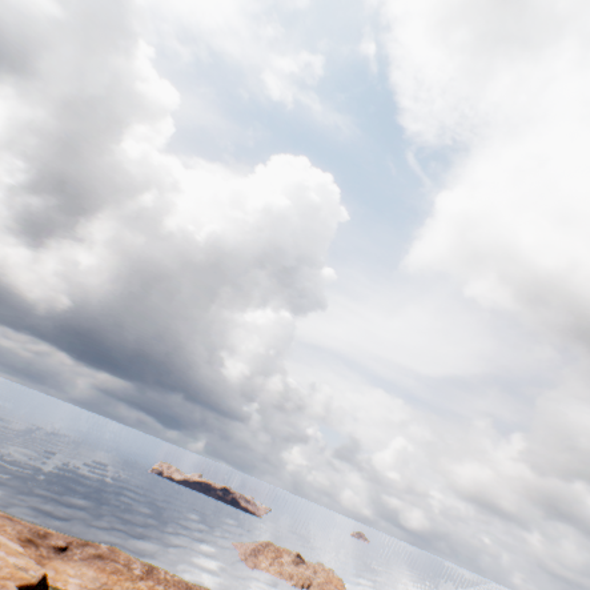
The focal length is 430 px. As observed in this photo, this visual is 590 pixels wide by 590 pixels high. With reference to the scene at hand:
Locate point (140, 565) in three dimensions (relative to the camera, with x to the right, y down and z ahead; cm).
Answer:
(-1480, 2607, 4732)

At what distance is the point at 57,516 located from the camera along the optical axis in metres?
81.5

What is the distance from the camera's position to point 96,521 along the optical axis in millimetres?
87376

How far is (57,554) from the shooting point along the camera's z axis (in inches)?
1650

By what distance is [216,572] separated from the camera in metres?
87.1

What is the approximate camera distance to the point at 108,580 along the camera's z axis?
4219 centimetres

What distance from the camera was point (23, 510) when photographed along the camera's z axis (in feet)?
253

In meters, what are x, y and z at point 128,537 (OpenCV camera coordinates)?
(-29.13, 42.41, 85.67)

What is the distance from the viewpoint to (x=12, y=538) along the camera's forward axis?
37.1 metres

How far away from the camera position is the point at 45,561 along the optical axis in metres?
39.7

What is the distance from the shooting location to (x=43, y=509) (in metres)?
81.8

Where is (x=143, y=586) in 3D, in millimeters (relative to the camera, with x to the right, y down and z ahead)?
(-13477, 26133, 44125)
